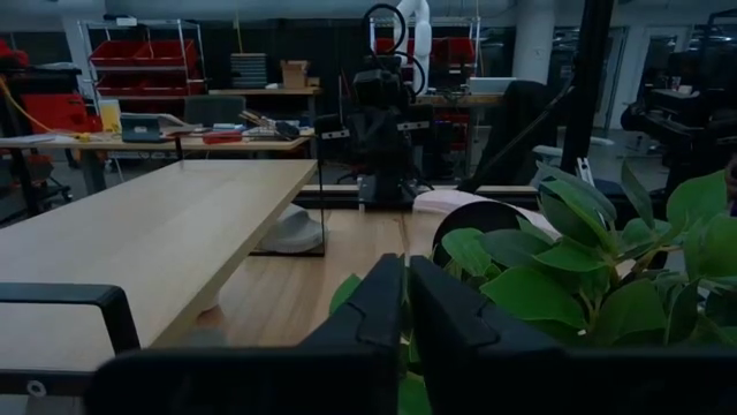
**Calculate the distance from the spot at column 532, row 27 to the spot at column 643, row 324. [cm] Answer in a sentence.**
It comes to 483.5 centimeters.

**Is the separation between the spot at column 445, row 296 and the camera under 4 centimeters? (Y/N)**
N

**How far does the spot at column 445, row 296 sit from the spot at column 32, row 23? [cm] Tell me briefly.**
Estimated: 609.0 centimeters.

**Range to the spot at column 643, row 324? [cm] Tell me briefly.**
About 14.2 centimeters from the camera.

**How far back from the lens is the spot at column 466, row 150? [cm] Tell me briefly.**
Maybe 365.5 centimeters.

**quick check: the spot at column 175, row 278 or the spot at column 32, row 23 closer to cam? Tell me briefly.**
The spot at column 175, row 278, it seems.

